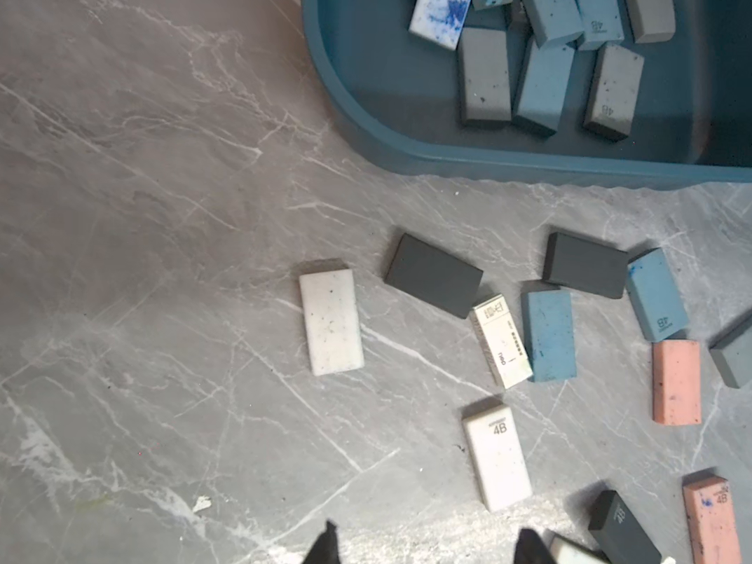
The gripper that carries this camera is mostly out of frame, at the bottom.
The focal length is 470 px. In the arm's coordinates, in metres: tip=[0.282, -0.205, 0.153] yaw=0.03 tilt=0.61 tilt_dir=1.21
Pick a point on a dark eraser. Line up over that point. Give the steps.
Dark eraser: at (625, 544)
Where the gripper would land: (357, 428)
Gap right in the picture ≈ 0.136 m
Gap up in the picture ≈ -0.059 m
Picture right, in the arm's axes = (cos(yaw), sin(yaw)) = (cos(0.03), sin(0.03)) = (1.000, 0.030)
Picture up, in the arm's axes = (-sin(yaw), cos(yaw)) = (-0.030, 1.000)
Move = gap right × picture right + gap up × picture up = 0.136 × (1.000, 0.030) + (-0.059) × (-0.030, 1.000) = (0.138, -0.055) m
Goal = tip + move = (0.282, -0.205) + (0.138, -0.055) = (0.420, -0.260) m
Length of the move = √(0.138² + (-0.055)²) = 0.149 m
Lined up to begin with (within 0.02 m)? 0.149 ≥ 0.02, so no
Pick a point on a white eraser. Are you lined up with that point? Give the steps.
White eraser: at (326, 289)
Where the gripper would land: (357, 428)
Gap right in the picture ≈ -0.016 m
Gap up in the picture ≈ 0.062 m
Picture right, in the arm's axes = (cos(yaw), sin(yaw)) = (cos(0.03), sin(0.03)) = (1.000, 0.030)
Picture up, in the arm's axes = (-sin(yaw), cos(yaw)) = (-0.030, 1.000)
Move = gap right × picture right + gap up × picture up = -0.016 × (1.000, 0.030) + 0.062 × (-0.030, 1.000) = (-0.018, 0.062) m
Goal = tip + move = (0.282, -0.205) + (-0.018, 0.062) = (0.264, -0.143) m
Length of the move = √((-0.018)² + 0.062²) = 0.065 m
Lined up (within 0.02 m)? 0.065 ≥ 0.02, so no
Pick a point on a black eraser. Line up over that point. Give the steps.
Black eraser: at (588, 266)
Where the gripper would land: (357, 428)
Gap right in the picture ≈ 0.120 m
Gap up in the picture ≈ 0.076 m
Picture right, in the arm's axes = (cos(yaw), sin(yaw)) = (cos(0.03), sin(0.03)) = (1.000, 0.030)
Picture up, in the arm's axes = (-sin(yaw), cos(yaw)) = (-0.030, 1.000)
Move = gap right × picture right + gap up × picture up = 0.120 × (1.000, 0.030) + 0.076 × (-0.030, 1.000) = (0.118, 0.080) m
Goal = tip + move = (0.282, -0.205) + (0.118, 0.080) = (0.400, -0.125) m
Length of the move = √(0.118² + 0.080²) = 0.143 m
Lined up to begin with (within 0.02 m)? 0.143 ≥ 0.02, so no
